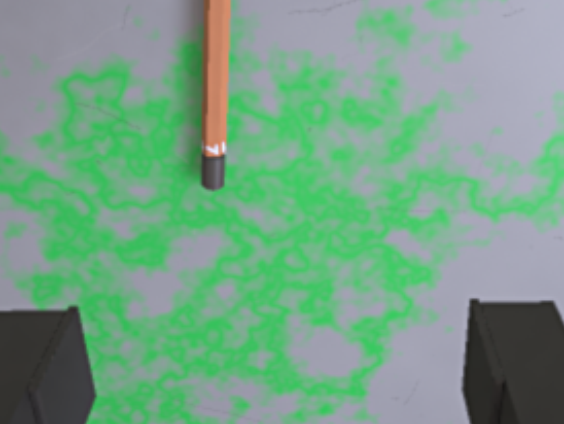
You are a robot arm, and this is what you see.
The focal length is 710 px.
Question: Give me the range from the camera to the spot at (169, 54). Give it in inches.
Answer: About 8.7 inches

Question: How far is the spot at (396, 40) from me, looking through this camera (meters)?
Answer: About 0.217 meters

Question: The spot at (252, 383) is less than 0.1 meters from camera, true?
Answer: No

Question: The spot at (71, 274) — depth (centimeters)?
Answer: About 26.3 centimeters

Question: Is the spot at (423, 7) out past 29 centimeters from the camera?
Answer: No

